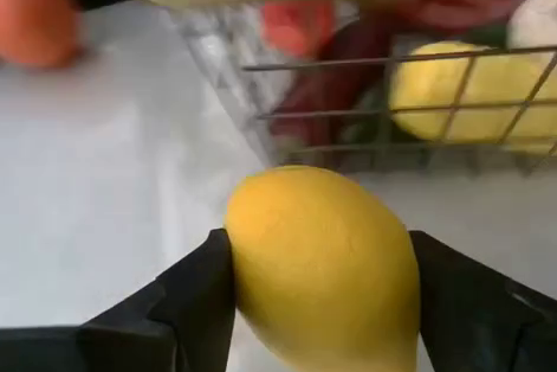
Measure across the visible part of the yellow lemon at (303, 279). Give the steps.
Physical span ≈ 4.2 cm
Opposite edges: (235, 279), (418, 279)
Span in the image = 418 - 235 = 183 px
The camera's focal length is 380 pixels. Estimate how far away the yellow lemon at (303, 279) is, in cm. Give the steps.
Depth = focal length · physical span / span in the image = 380 · 4.2 / 183 = 8.7 cm
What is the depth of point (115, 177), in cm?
21.8
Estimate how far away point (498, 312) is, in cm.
6.4
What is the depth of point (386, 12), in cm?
19.6
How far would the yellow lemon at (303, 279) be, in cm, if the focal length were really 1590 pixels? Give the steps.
Depth = focal length · physical span / span in the image = 1590 · 4.2 / 183 = 36.5 cm
